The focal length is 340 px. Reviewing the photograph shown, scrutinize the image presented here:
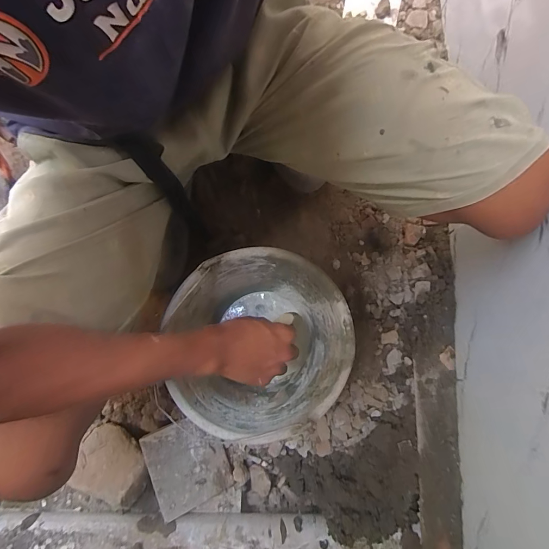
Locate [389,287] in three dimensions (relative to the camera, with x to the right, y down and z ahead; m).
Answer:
(0.206, 0.024, 0.615)

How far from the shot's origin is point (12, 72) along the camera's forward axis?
0.19 m

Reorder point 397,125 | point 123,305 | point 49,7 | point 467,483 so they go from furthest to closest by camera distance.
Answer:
point 467,483 → point 123,305 → point 397,125 → point 49,7

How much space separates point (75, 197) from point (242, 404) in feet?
1.18

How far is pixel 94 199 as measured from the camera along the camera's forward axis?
367 mm

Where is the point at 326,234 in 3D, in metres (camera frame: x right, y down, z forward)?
(0.099, -0.077, 0.651)

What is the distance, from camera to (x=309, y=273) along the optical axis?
48.1 cm

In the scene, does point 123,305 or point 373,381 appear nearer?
point 123,305

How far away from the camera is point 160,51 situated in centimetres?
27.0

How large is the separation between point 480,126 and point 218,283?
37.3 centimetres

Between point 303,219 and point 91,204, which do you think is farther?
point 303,219

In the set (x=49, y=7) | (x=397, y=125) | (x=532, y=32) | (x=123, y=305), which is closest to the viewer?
(x=49, y=7)

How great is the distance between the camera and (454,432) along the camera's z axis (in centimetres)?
55.0

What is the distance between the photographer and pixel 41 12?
6.75 inches

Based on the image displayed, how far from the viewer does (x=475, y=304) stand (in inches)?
20.70

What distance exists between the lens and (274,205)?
0.67 m

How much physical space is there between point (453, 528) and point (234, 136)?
64.0 cm

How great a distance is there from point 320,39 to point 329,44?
0.01 meters

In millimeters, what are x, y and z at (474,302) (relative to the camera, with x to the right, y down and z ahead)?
(308, 43, 529)

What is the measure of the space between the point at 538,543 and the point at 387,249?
0.43 metres

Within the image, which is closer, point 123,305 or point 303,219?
point 123,305

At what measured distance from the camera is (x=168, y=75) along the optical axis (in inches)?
11.75

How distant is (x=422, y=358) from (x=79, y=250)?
52.4cm
